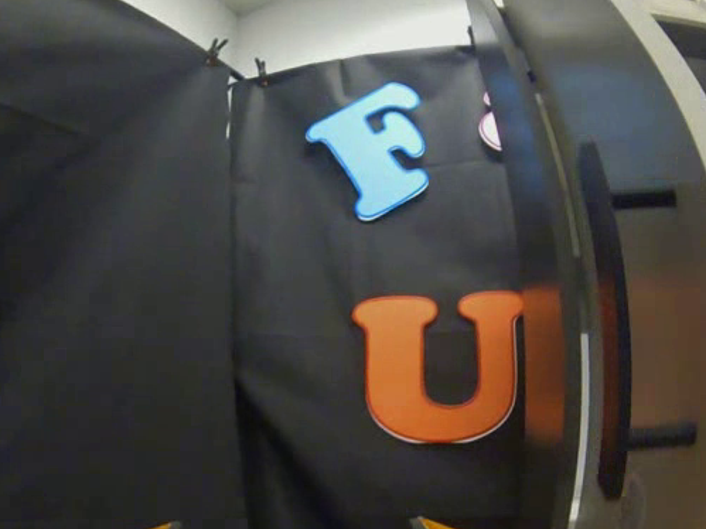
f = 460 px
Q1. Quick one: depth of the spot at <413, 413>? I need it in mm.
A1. Estimated at 759 mm.

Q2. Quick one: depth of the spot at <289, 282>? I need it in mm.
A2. Estimated at 924 mm.

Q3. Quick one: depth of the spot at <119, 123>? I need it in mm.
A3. Estimated at 771 mm.

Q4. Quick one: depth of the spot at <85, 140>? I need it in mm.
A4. Estimated at 695 mm.

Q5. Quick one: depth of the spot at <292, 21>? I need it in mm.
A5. Estimated at 1909 mm.

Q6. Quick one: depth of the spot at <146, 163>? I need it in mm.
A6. Estimated at 815 mm.

